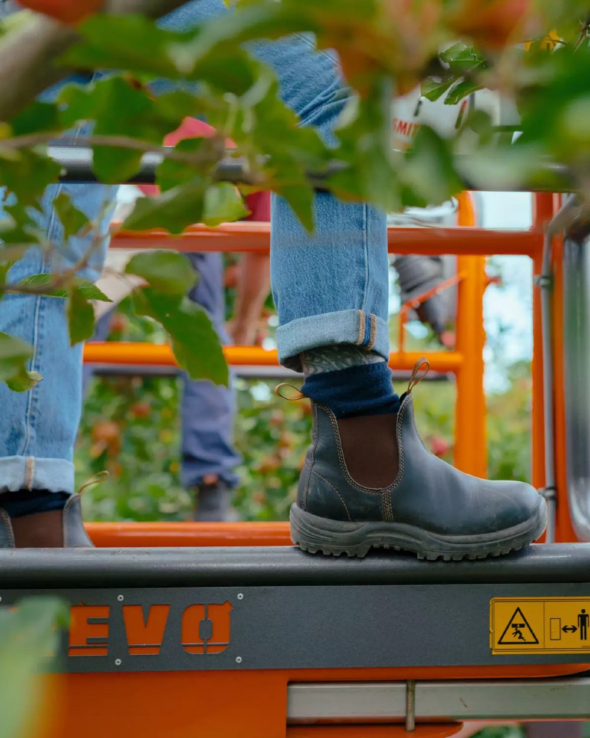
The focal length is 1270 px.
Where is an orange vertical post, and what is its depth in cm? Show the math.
Pixel: (560, 398)
Edge pixels: (554, 195), (563, 540)
Size in pixels = sqrt((563 - 554)^2 + (540 - 195)^2) = 345 px
Real size ≈ 52.2 cm
Depth = focal length * real size / size in pixels = 1270 * 52.2 / 345 = 192.2 cm
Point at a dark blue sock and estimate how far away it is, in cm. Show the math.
Pixel: (354, 390)
Edge pixels: (301, 388), (397, 395)
Size in pixels = sqrt((397 - 301)^2 + (395 - 388)^2) = 96 px
Real size ≈ 11.5 cm
Depth = focal length * real size / size in pixels = 1270 * 11.5 / 96 = 152.1 cm
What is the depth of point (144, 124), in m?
0.967
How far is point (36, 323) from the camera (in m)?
1.642
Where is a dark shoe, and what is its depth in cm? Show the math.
Pixel: (403, 495)
Edge pixels: (301, 472), (543, 528)
Size in pixels = sqrt((543 - 301)^2 + (528 - 472)^2) = 248 px
Real size ≈ 29.8 cm
Depth = focal length * real size / size in pixels = 1270 * 29.8 / 248 = 152.6 cm
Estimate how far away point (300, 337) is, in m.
1.493
